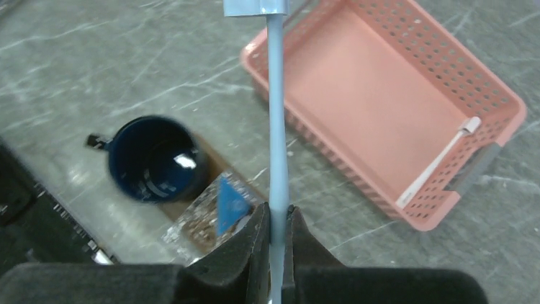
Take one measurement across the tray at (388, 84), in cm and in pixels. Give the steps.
Physical size ~ 21.2 cm
Edge pixels: (328, 158), (446, 31)
Size in pixels = sqrt((446 - 328)**2 + (158 - 31)**2) = 173 px
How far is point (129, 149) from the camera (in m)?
0.33
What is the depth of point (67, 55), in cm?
42.4
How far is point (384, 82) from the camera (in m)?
0.45
